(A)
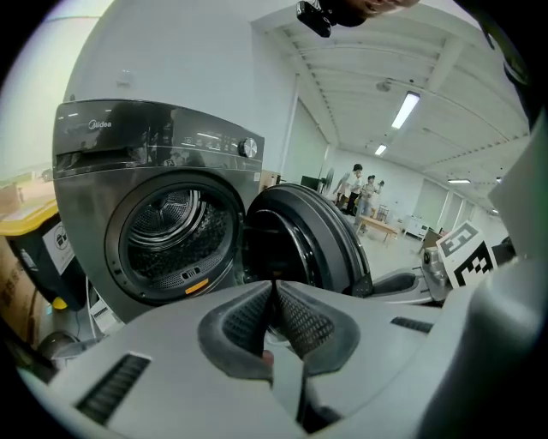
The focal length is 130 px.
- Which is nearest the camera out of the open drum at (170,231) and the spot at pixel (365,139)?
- The open drum at (170,231)
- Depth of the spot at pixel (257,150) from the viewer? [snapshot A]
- 45.8 centimetres
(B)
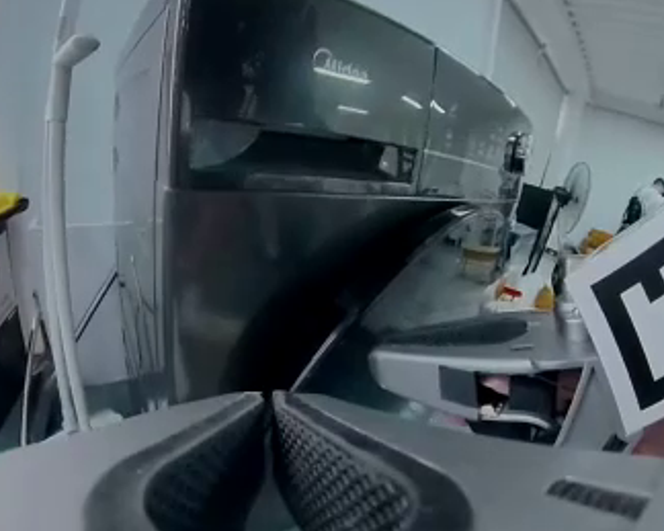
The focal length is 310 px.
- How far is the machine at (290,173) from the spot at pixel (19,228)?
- 84.6 centimetres
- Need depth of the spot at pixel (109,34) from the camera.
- 54.0 centimetres
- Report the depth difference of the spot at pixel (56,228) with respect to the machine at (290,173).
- 9.5 centimetres
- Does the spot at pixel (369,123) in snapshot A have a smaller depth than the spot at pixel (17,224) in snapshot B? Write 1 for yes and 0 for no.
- 0
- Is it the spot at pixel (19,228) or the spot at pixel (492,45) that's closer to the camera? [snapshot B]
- The spot at pixel (19,228)
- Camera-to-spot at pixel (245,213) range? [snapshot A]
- 53.2 centimetres
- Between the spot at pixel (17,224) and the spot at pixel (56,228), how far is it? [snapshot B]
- 52.2 centimetres
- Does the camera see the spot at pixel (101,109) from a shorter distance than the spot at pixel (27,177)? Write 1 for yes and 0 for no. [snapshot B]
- 0
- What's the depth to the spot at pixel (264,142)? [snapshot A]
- 48.5 centimetres
